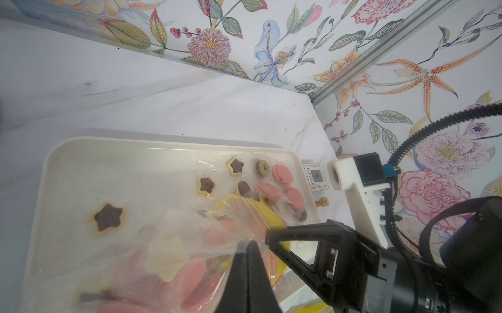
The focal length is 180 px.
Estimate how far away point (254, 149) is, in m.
0.332
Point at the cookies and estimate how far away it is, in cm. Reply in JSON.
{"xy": [109, 218], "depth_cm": 18.3}
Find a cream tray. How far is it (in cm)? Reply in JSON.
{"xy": [109, 142], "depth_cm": 20.2}
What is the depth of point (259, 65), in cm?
45.9
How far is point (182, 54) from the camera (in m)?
0.363
